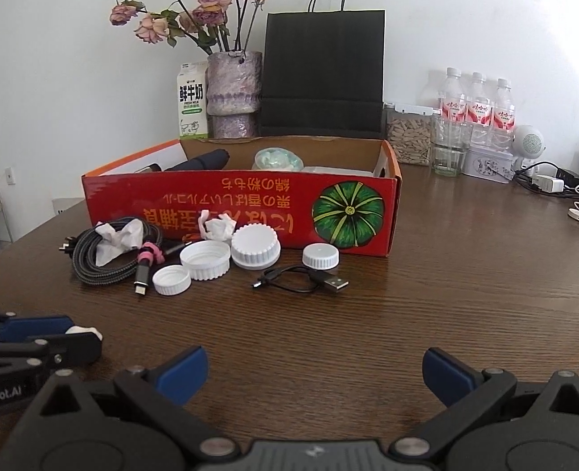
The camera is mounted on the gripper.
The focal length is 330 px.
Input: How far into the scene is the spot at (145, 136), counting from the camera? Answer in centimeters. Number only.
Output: 91.1
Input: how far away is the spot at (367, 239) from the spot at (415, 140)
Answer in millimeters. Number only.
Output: 446
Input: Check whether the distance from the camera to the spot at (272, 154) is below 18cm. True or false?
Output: false
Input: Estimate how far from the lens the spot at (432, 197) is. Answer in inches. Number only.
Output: 17.7
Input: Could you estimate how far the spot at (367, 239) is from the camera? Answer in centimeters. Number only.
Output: 27.6
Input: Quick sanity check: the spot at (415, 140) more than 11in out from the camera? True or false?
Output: true
